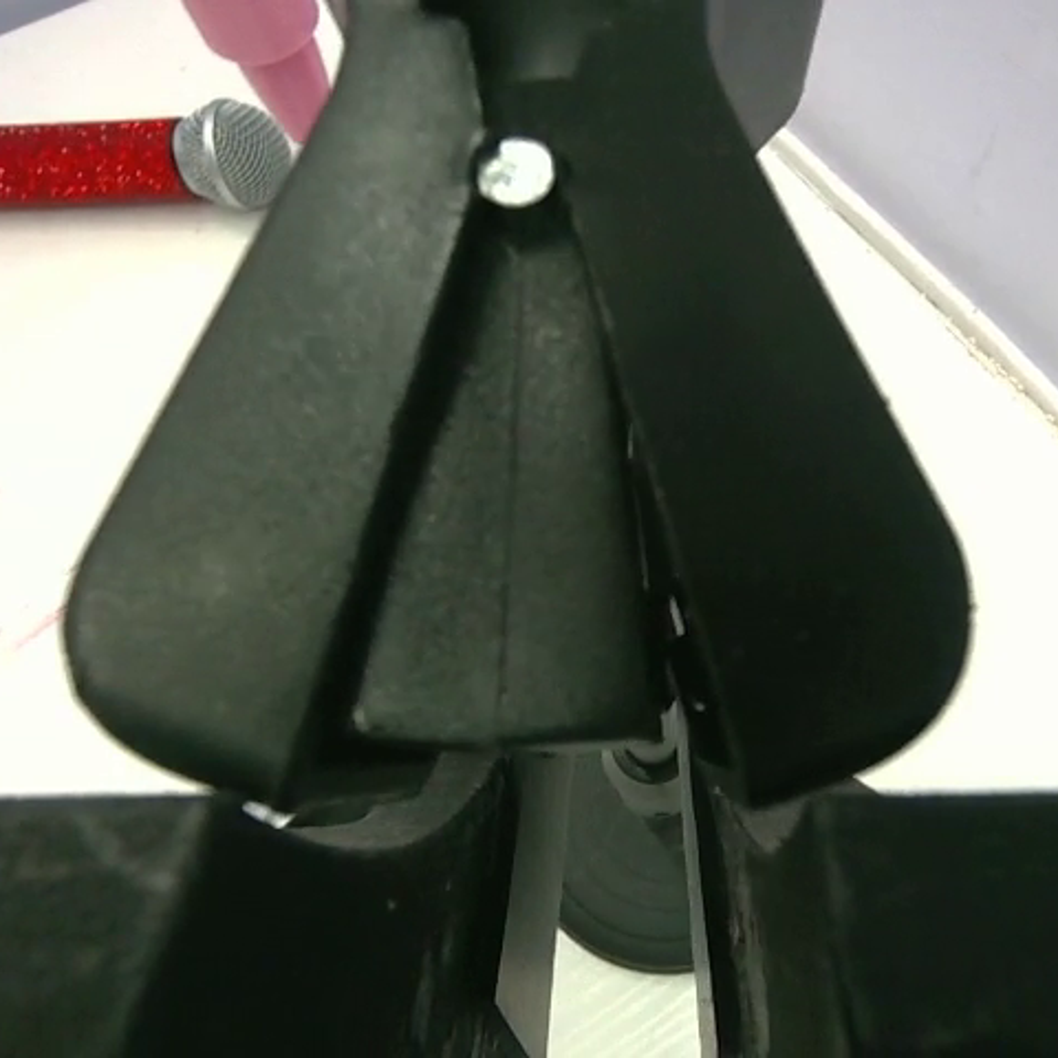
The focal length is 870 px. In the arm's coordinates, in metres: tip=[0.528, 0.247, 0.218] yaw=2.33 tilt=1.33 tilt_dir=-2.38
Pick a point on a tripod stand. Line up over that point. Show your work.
Tripod stand: pixel (525, 479)
Where the gripper would land: (625, 648)
Offset right in the picture ≈ -0.004 m
Offset up in the picture ≈ -0.014 m (as if seen from straight overhead; perspective puts the point's pixel above the landing spot)
Picture right, in the arm's axes = (cos(yaw), sin(yaw)) = (cos(2.33), sin(2.33)) = (-0.688, 0.725)
Picture up, in the arm's axes = (-sin(yaw), cos(yaw)) = (-0.725, -0.688)
Move = offset right × picture right + offset up × picture up = -0.004 × (-0.688, 0.725) + (-0.014) × (-0.725, -0.688) = (0.013, 0.007) m
Goal = tip + move = (0.528, 0.247) + (0.013, 0.007) = (0.541, 0.254) m
Distance to move = √(0.013² + 0.007²) = 0.015 m
Lined up before moving (within 0.02 m)? 0.015 < 0.02, so yes
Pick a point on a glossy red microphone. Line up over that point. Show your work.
Glossy red microphone: pixel (225, 155)
Where the gripper would land: (625, 648)
Offset right in the picture ≈ -0.204 m
Offset up in the picture ≈ 0.304 m
Picture right, in the arm's axes = (cos(yaw), sin(yaw)) = (cos(2.33), sin(2.33)) = (-0.688, 0.725)
Picture up, in the arm's axes = (-sin(yaw), cos(yaw)) = (-0.725, -0.688)
Move = offset right × picture right + offset up × picture up = -0.204 × (-0.688, 0.725) + 0.304 × (-0.725, -0.688) = (-0.080, -0.357) m
Goal = tip + move = (0.528, 0.247) + (-0.080, -0.357) = (0.448, -0.110) m
Distance to move = √((-0.080)² + (-0.357)²) = 0.366 m
Lined up before moving (within 0.02 m)? 0.366 ≥ 0.02, so no
